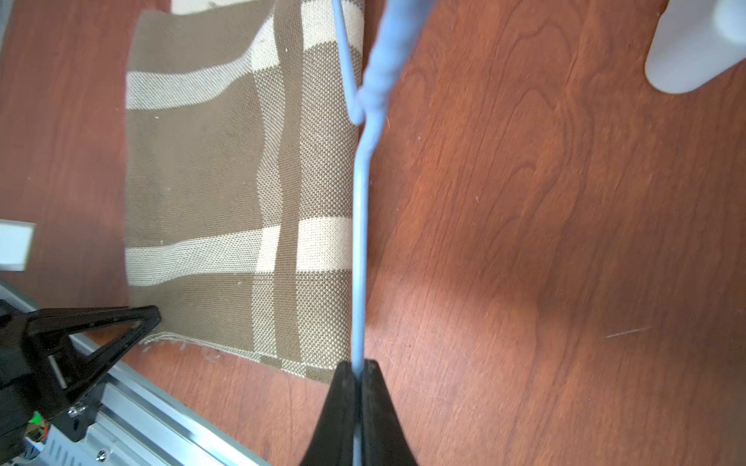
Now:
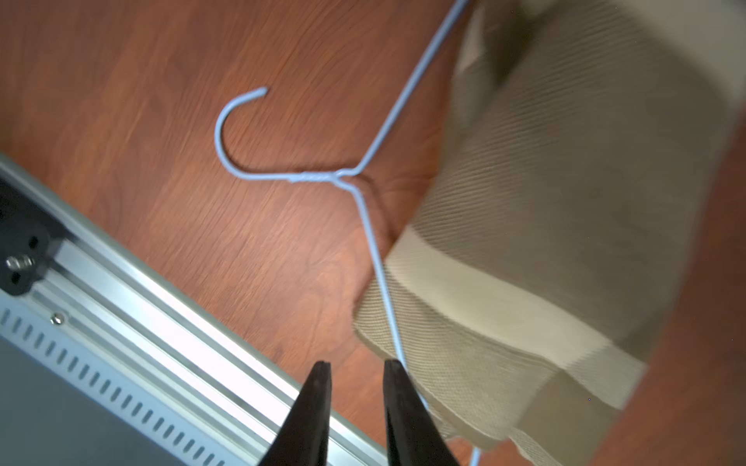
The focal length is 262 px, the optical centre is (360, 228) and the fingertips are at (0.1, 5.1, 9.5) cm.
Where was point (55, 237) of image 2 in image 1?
[101, 382]
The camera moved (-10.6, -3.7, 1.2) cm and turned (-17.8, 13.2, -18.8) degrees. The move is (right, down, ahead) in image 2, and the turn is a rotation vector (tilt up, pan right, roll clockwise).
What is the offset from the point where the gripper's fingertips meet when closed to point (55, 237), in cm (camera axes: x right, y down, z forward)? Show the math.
Same point in image 1: (101, 382)
Lens distortion: small
Without the rotation = (101, 382) rotated by (17.8, -13.2, 18.8) degrees = (-55, 202)
Disparity in x = -55 − 55 = -110 px
Pixels from centre = -55 − 360 = -415 px
Depth = (focal length × move right − pixels from centre × move ahead) ÷ disparity = (262 × (-10.6) − (-415) × 1.2) ÷ (-110) = (-2777.2 − (-498)) ÷ (-110) = -2279.2 ÷ (-110) = 20.7 cm
Right of the camera = (x − centre x) × depth ÷ focal length = (55 − 360) × 20.7 ÷ 262 = -24.1 cm
Down from the camera = (y − centre y) × depth ÷ focal length = (237 − 228) × 20.7 ÷ 262 = 0.7 cm
Offset = (right, down, depth) − fingertips = (-24.1, 0.7, 20.7) − (0.1, 5.1, 9.5) = (-24.2, -4.4, 11.2) cm
Between the fingers? no
